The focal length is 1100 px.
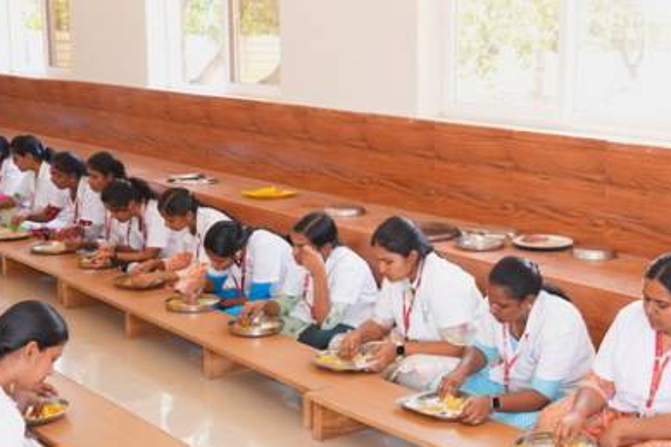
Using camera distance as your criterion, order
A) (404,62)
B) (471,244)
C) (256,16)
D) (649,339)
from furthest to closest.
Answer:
(256,16) > (404,62) > (471,244) > (649,339)

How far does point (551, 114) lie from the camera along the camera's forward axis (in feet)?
20.9

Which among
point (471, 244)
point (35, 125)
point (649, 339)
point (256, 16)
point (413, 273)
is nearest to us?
point (649, 339)

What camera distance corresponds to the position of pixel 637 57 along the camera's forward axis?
5834 millimetres

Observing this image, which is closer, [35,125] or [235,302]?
[235,302]

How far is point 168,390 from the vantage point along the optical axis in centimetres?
557

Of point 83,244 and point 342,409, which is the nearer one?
point 342,409

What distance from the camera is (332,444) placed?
4.79m

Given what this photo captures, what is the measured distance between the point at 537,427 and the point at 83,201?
4.84 meters

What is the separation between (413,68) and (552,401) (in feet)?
10.6

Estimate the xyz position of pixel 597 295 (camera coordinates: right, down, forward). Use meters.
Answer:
(1.21, 0.33, 5.01)

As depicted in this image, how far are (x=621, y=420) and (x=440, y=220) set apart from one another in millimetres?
2968

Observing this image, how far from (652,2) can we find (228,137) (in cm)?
415

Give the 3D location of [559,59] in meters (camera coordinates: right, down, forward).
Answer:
(1.28, -0.94, 6.25)

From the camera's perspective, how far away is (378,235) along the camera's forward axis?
4823 millimetres

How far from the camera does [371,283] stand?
564 cm

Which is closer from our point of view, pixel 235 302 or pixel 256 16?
pixel 235 302

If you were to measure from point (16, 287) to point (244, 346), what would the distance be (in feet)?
10.1

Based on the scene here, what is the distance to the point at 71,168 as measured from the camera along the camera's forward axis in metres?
7.87

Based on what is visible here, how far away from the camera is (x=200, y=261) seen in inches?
260

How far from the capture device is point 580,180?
5956mm

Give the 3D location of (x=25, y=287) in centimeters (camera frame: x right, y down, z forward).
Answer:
(-209, 44, 787)

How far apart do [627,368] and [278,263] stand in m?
2.44
